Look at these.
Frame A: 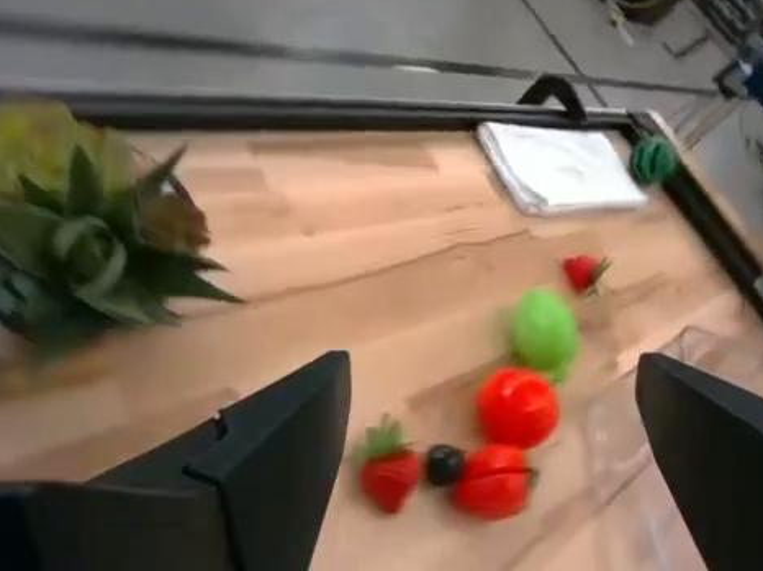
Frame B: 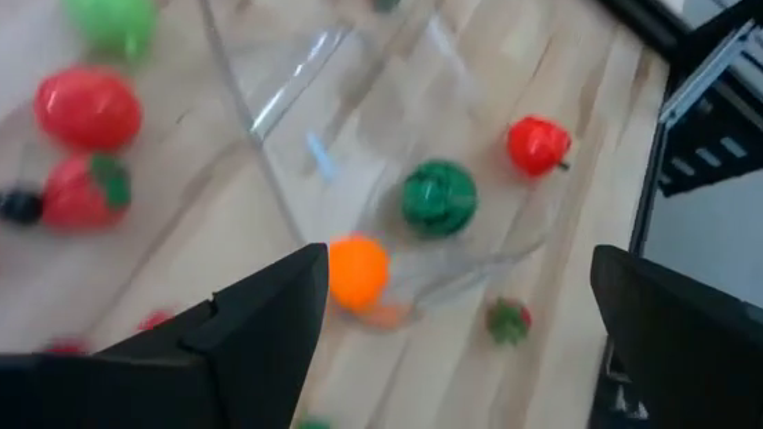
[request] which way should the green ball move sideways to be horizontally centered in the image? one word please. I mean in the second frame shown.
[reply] right
